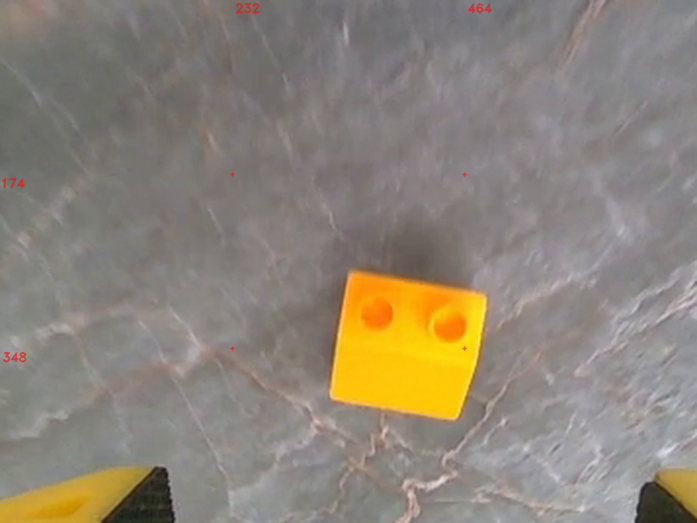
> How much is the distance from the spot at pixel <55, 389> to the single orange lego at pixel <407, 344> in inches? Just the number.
3.7
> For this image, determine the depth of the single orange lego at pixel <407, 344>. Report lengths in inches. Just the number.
6.7
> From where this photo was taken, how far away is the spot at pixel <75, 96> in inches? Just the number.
8.0
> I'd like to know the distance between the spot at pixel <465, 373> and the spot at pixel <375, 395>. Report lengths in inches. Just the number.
0.9
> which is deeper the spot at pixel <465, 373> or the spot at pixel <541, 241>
spot at pixel <541, 241>
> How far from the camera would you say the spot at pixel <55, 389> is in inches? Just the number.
8.0
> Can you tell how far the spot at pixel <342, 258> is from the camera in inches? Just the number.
7.9
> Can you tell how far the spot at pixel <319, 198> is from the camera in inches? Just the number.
7.9
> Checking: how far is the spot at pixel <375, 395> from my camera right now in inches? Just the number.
7.0
